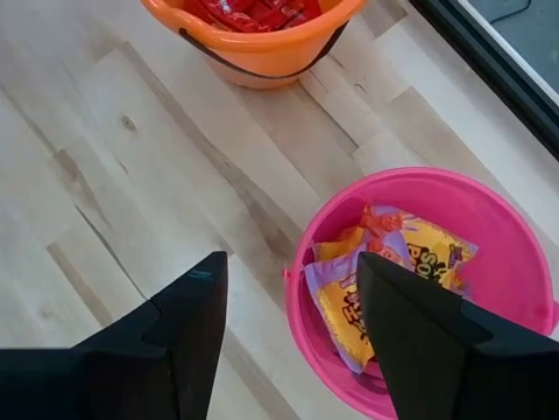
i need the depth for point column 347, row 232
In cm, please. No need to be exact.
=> 29 centimetres.
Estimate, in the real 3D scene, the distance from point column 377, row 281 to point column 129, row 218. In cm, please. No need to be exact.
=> 29 centimetres.
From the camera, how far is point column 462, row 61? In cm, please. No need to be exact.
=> 35 centimetres.
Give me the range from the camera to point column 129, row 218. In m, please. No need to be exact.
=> 0.33 metres.
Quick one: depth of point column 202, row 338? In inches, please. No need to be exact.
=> 3 inches.
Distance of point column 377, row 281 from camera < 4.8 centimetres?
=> No.
